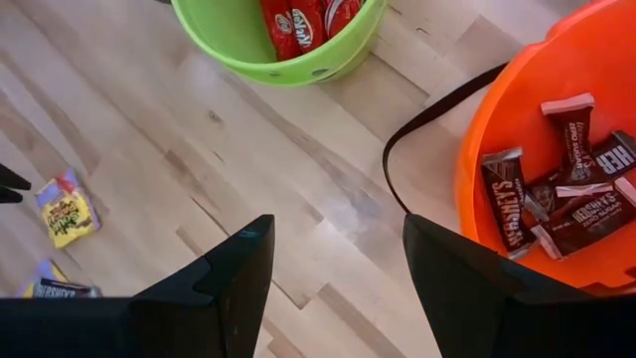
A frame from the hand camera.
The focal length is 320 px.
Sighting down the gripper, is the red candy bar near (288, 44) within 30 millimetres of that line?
No
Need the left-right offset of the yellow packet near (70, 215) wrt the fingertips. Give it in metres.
Left by 0.312 metres
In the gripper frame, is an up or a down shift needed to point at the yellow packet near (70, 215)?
Down
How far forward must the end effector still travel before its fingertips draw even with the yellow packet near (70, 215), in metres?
0.253 metres
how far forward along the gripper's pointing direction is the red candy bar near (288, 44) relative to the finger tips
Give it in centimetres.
21.3 centimetres
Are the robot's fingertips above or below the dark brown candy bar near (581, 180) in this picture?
Below
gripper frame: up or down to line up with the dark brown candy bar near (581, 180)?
Down
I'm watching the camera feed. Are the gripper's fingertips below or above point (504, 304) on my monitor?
Above
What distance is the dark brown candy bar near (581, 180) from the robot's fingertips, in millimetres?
218 millimetres
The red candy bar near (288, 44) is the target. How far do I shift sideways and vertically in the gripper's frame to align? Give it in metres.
Left by 0.036 metres and up by 0.066 metres
